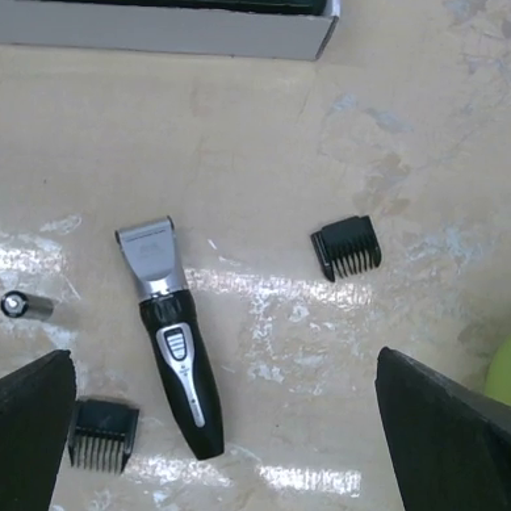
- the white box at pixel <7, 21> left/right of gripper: left
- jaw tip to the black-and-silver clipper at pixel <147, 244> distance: 10 inches
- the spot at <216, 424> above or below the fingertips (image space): below
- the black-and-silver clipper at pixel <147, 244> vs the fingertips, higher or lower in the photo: higher
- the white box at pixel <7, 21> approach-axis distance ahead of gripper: 13 inches
